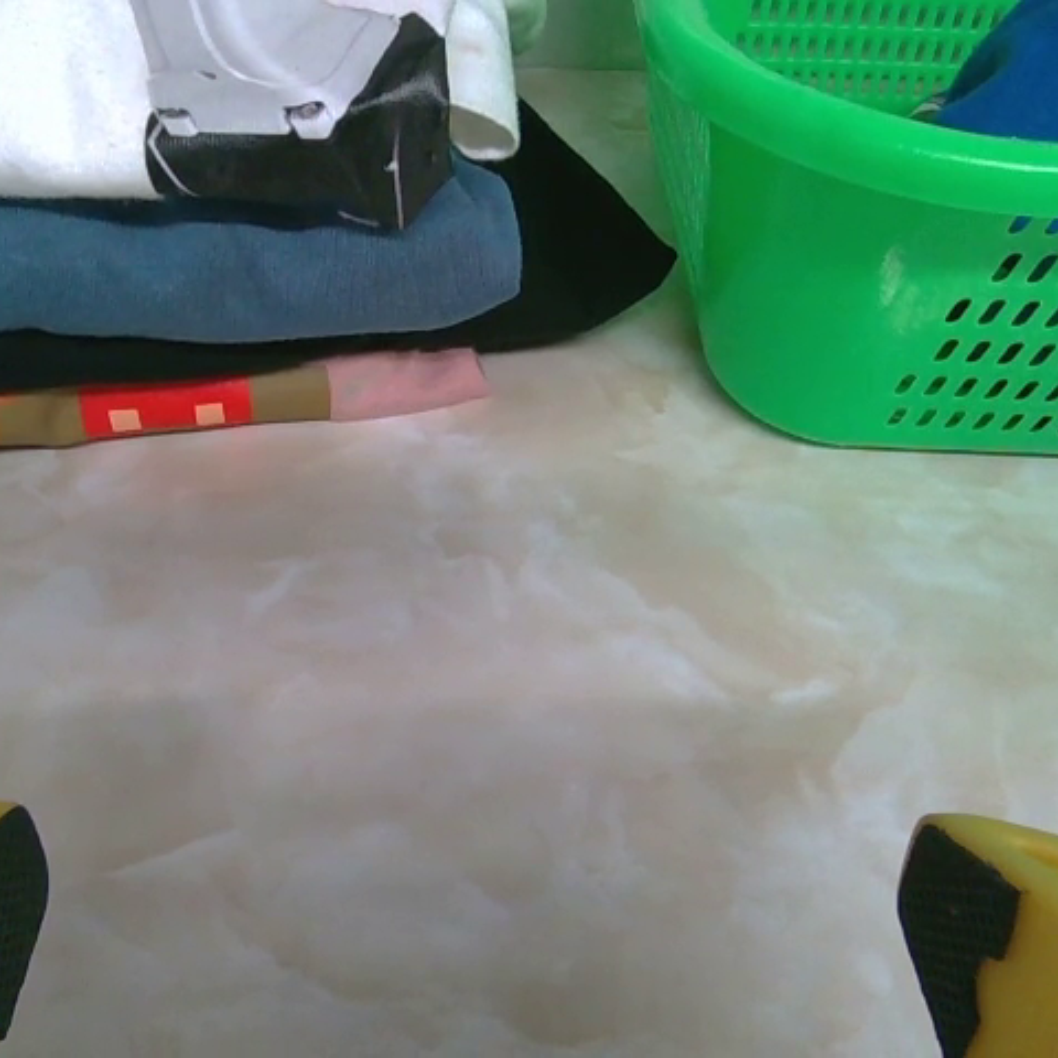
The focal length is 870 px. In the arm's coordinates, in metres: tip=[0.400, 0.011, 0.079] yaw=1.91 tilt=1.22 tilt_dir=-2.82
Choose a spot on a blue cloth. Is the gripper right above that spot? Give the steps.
Blue cloth: at (93, 270)
Where the gripper would land: (447, 1020)
Offset right in the picture ≈ -0.073 m
Offset up in the picture ≈ 0.111 m
Picture right, in the arm's axes = (cos(yaw), sin(yaw)) = (cos(1.91), sin(1.91)) = (-0.333, 0.943)
Picture up, in the arm's axes = (-sin(yaw), cos(yaw)) = (-0.943, -0.333)
Move = offset right × picture right + offset up × picture up = -0.073 × (-0.333, 0.943) + 0.111 × (-0.943, -0.333) = (-0.080, -0.106) m
Target = tip + move = (0.400, 0.011) + (-0.080, -0.106) = (0.320, -0.095) m
Distance to move = √((-0.080)² + (-0.106)²) = 0.133 m
Lined up (within 0.02 m)? 0.133 ≥ 0.02, so no
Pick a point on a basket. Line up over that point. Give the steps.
Basket: at (911, 285)
Where the gripper would land: (447, 1020)
Offset right in the picture ≈ 0.091 m
Offset up in the picture ≈ 0.123 m
Picture right, in the arm's axes = (cos(yaw), sin(yaw)) = (cos(1.91), sin(1.91)) = (-0.333, 0.943)
Picture up, in the arm's axes = (-sin(yaw), cos(yaw)) = (-0.943, -0.333)
Move = offset right × picture right + offset up × picture up = 0.091 × (-0.333, 0.943) + 0.123 × (-0.943, -0.333) = (-0.146, 0.045) m
Target = tip + move = (0.400, 0.011) + (-0.146, 0.045) = (0.254, 0.056) m
Distance to move = √((-0.146)² + 0.045²) = 0.153 m
Already lined up (within 0.02 m)? 0.153 ≥ 0.02, so no
